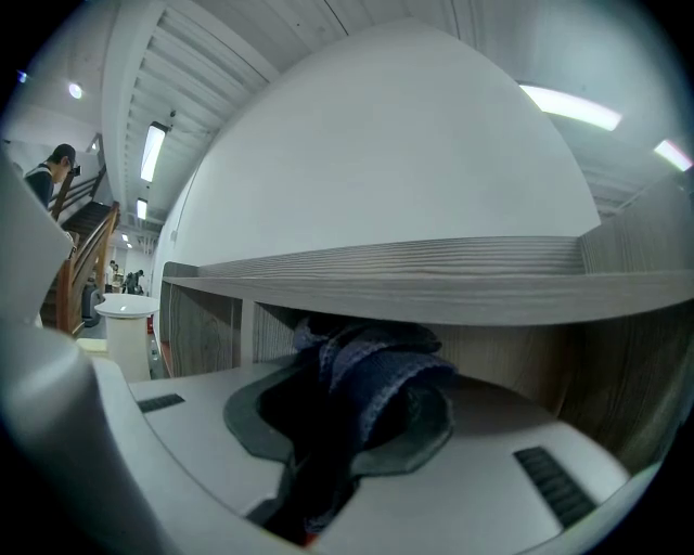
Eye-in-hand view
Work out how far the top board seen at (434,287) is from the camera's viewpoint.
Answer:
3.8 cm.
how far away is pixel (320,360) from the camera in this shot
Answer:
8.3 cm.
Answer this for the image: pixel (223,201) closer to the camera than pixel (194,232)?
Answer:
Yes.
Quick one: depth of pixel (390,346)?
Answer:
7.2 cm.
